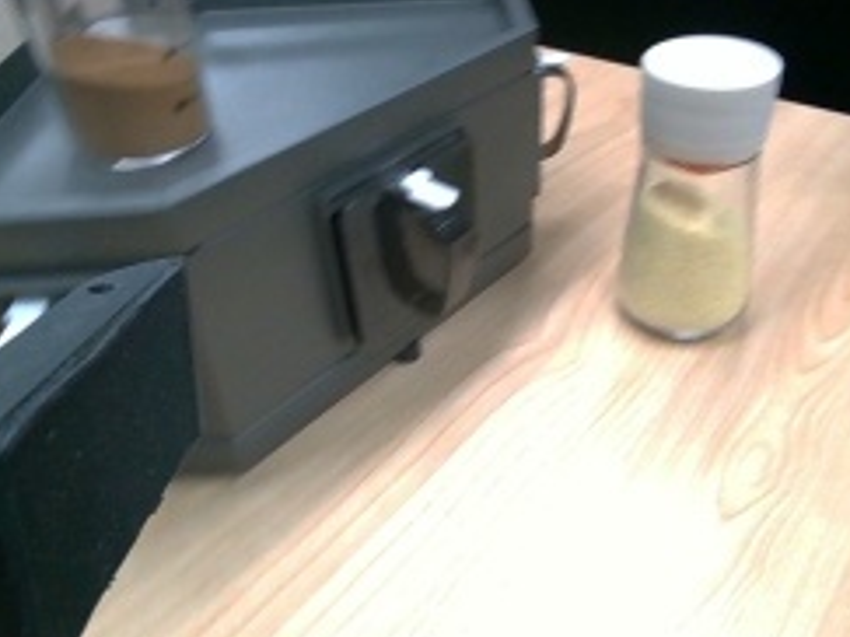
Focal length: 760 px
1. What distance separates the white-lidded jar at (708, 75) from the camera? Tell me briefly.
Approximately 13.8 in.
2. I'd like to know the width of the white-lidded jar at (708, 75). Tell me briefly.
Around 2.3 in, I'd say.
